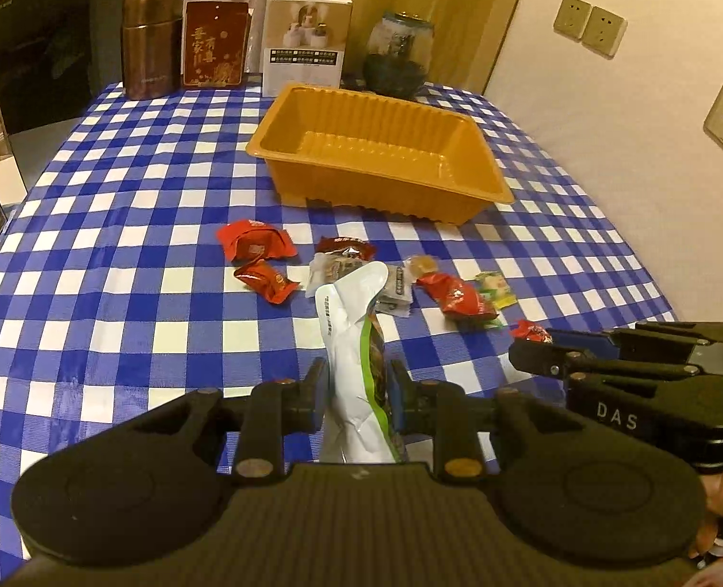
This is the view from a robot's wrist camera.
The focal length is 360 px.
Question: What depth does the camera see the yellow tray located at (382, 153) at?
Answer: 18.4 in from the camera.

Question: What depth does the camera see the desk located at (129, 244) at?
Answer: 11.2 in from the camera.

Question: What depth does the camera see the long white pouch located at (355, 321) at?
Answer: 6.2 in from the camera.

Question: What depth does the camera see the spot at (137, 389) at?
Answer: 8.3 in from the camera.

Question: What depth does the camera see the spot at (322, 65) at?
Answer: 19.9 in from the camera.

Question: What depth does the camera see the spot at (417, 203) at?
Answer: 14.4 in from the camera.

